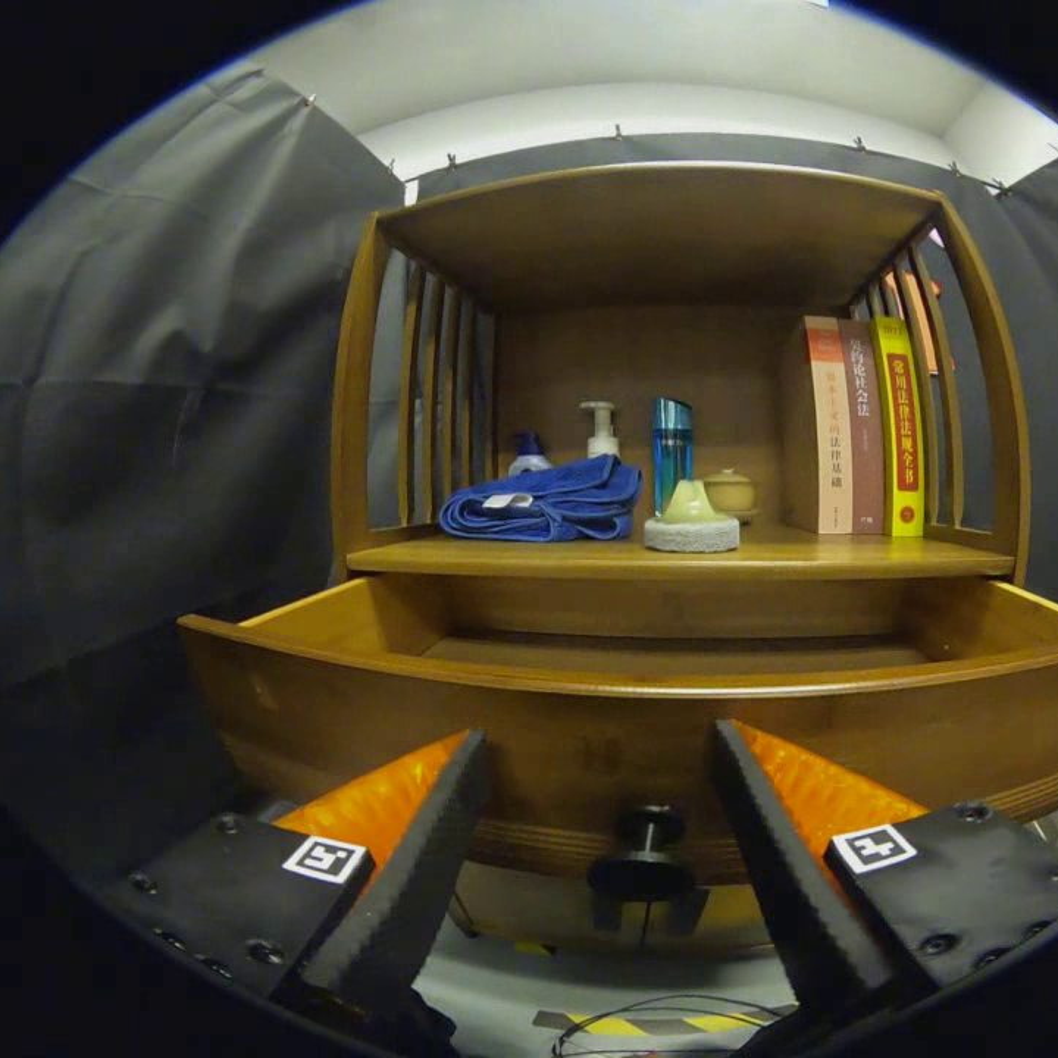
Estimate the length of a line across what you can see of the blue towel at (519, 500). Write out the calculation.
Actual size ≈ 19.8 cm
Endpoints: (445, 503), (637, 496)
Size in the image = √((637 − 445)² + (503 − 496)²) = 192 px
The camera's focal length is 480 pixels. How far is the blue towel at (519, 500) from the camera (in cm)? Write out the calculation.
Depth = focal length × actual size ÷ size in the image = 480 × 19.8 ÷ 192 = 49.5 cm
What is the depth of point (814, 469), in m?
0.508
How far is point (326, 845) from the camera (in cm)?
6.5
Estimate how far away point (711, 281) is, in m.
0.570
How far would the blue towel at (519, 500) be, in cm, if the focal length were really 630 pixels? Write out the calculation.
Depth = focal length × actual size ÷ size in the image = 630 × 19.8 ÷ 192 = 65.0 cm
